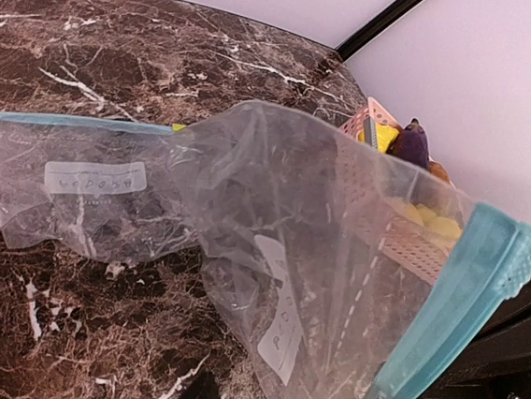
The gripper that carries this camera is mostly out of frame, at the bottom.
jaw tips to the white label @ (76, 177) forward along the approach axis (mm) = 144
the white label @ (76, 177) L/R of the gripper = left
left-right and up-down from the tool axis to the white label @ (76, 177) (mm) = 173 to the left, then 28 up
